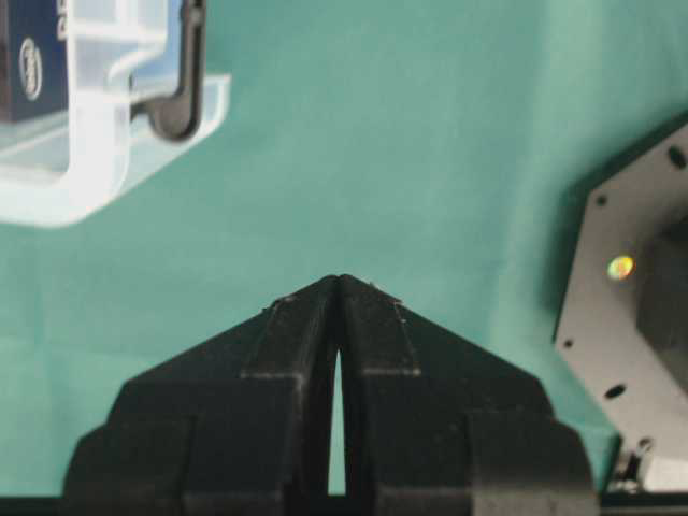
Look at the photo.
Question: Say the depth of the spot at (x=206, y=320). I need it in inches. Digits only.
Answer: 16.4

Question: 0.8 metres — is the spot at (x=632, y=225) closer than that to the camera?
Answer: Yep.

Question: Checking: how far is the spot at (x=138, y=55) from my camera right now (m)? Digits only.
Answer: 0.205

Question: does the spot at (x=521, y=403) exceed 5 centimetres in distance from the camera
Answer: Yep.

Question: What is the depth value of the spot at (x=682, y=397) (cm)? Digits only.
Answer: 38.3

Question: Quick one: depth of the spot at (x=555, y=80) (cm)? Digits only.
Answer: 35.3

